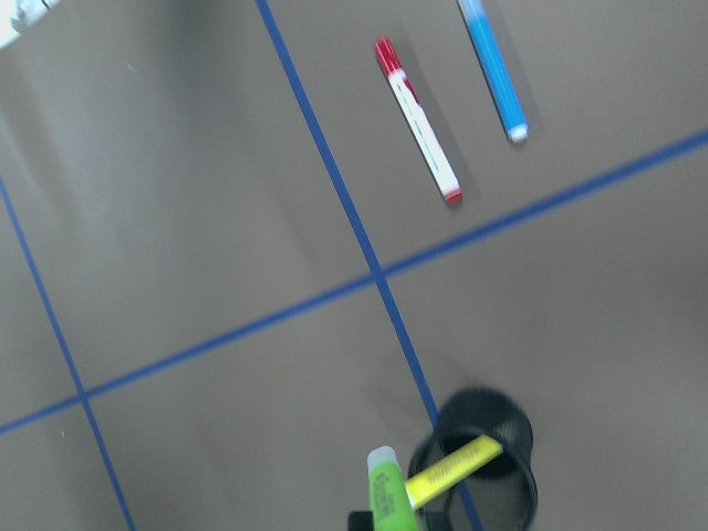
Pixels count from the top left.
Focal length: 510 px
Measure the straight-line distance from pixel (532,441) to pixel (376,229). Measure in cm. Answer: 22.4
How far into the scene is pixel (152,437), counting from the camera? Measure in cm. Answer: 57.4
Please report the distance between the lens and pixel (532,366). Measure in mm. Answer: 428
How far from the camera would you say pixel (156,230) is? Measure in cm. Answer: 53.5
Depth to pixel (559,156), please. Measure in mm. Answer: 400
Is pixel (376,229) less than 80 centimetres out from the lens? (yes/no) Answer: Yes
